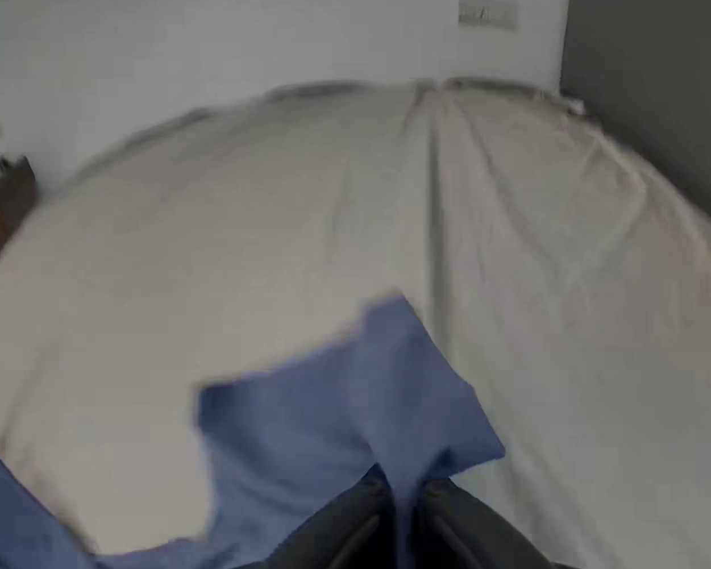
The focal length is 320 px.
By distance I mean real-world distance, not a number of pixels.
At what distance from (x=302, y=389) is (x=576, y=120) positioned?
1.533 feet

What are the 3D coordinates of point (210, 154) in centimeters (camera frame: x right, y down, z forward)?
(-13.8, -12.4, 27.6)

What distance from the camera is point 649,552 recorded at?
0.071 metres

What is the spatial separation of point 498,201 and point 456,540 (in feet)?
0.714

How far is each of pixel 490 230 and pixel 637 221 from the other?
0.163m

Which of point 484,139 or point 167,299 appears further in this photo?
point 484,139

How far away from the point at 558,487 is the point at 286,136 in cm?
32.8

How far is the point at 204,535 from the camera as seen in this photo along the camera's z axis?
0.337 ft

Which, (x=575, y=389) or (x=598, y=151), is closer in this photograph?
(x=575, y=389)

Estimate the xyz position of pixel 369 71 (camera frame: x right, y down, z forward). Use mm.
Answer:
(9, -304, 404)

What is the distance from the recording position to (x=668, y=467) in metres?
0.096

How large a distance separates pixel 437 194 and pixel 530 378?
14.1cm

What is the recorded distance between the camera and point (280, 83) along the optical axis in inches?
15.25

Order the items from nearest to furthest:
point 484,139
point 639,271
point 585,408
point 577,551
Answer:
1. point 577,551
2. point 585,408
3. point 639,271
4. point 484,139

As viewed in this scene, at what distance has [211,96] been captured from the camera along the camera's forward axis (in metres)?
0.390

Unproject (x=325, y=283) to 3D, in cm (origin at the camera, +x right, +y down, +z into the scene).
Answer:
(-1.7, -0.1, 17.7)

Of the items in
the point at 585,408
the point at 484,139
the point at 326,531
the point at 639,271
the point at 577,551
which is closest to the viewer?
the point at 326,531

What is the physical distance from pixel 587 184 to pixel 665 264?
0.102 m

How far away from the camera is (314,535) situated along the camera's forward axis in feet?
0.201

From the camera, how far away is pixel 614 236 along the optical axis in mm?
199

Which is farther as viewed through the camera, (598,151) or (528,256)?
(598,151)

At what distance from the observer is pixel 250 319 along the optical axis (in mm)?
165

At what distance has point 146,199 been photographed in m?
0.244
